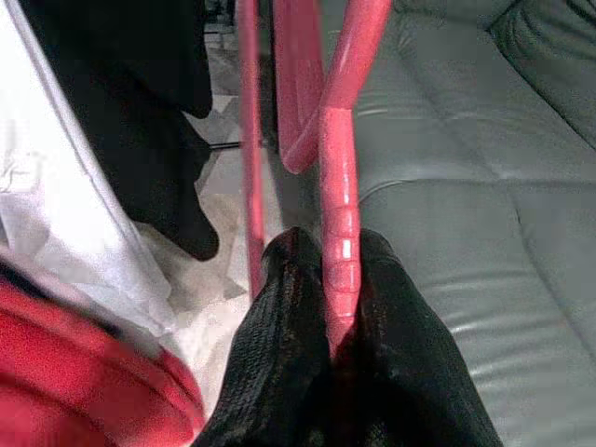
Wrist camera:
Operator: Estimate how far point (402, 273) lies from point (391, 201) in the physical scene. A rough figure will do. Reply in plain English.
Robot: Taking depth into account, point (391, 201) and point (402, 273) are 42 cm apart.
Operator: Estimate how far point (527, 148) lies from point (354, 247) in the physical scene. A rough figure will do. Reply in plain English.
Robot: Taking depth into account, point (354, 247) and point (527, 148) are 64 cm apart.
Operator: Estimate how far point (385, 216) lies from point (366, 257) in the physical scene. A rough figure will do. Reply in plain English.
Robot: Taking depth into account, point (366, 257) and point (385, 216) are 41 cm apart.
